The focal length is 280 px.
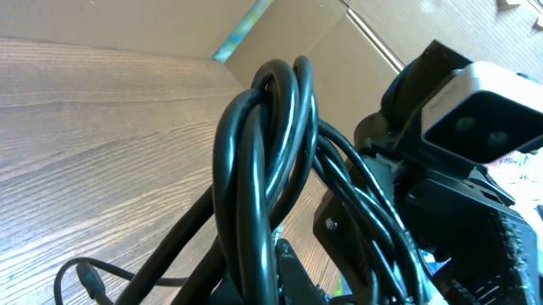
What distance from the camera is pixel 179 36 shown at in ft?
2.609

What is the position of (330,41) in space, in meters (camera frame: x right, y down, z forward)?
(0.184, -0.354, 0.870)

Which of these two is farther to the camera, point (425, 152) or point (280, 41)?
point (280, 41)

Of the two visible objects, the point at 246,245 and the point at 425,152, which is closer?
the point at 246,245

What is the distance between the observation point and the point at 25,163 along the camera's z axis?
0.387 m

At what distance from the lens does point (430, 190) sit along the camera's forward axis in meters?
0.162

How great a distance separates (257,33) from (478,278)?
975mm

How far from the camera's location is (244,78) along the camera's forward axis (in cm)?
104.1

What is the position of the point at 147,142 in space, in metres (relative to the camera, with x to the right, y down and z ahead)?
(-0.256, -0.021, 0.563)

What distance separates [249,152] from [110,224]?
0.436 meters

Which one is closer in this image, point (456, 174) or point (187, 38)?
point (456, 174)

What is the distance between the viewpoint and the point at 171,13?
702 millimetres

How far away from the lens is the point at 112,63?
2.077ft

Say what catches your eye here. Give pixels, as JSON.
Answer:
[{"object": "looped cords", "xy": [255, 170]}]

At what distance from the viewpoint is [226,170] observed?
6.9 centimetres

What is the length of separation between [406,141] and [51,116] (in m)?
0.536

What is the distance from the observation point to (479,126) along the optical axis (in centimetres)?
14.0

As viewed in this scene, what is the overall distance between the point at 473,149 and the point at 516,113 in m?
0.029
